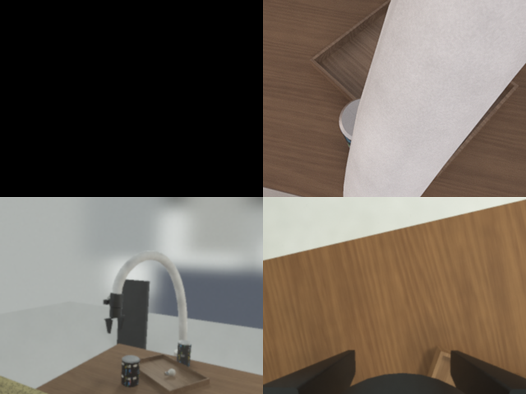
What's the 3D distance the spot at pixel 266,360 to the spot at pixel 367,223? Approx. 89.7 centimetres.
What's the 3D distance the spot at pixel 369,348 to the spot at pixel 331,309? Approx. 9.2 centimetres.
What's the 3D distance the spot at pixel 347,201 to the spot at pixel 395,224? Approx. 30.3 centimetres.
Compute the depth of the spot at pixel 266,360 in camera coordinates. Approx. 30.8 centimetres.
